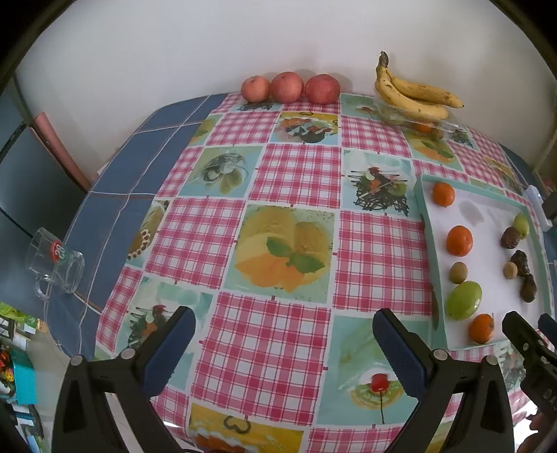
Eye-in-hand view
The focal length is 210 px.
How much larger is the depth of point <187, 168> than that of point <348, 365>, in centimeters?
15.5
What is the depth value of point <164, 251>, in centimeters?
26.0
Between point <170, 176> and point <138, 255>, which is nearer the lens?
point <138, 255>
i need the depth for point <417, 88>
Give it in centimeters.
27.4
Point <230, 230>: more than 61 cm from the lens or not?
No
Straight-line distance, point <170, 176> to point <138, 255>, in centimeters?
15.4
